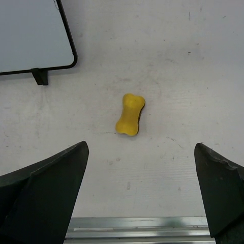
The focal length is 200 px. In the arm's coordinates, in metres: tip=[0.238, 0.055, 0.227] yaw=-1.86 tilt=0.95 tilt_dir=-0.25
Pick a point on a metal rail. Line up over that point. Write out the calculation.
Metal rail: at (139, 229)
Spot straight below the gripper: (153, 140)
Offset right in the image ≈ -0.025 m
Offset up in the image ≈ -0.165 m
Image right, in the arm's axes = (cos(yaw), sin(yaw)) = (cos(-1.86), sin(-1.86)) = (-0.285, -0.958)
Image up, in the arm's axes = (-sin(yaw), cos(yaw)) = (0.958, -0.285)
Move = offset right · image right + offset up · image up = -0.025 · (-0.285, -0.958) + (-0.165) · (0.958, -0.285) = (-0.151, 0.071) m
New position = tip + move = (0.238, 0.055) + (-0.151, 0.071) = (0.087, 0.126) m
Distance to move = √((-0.151)² + 0.071²) = 0.167 m
Lined up to begin with (within 0.02 m)? 0.167 ≥ 0.02, so no
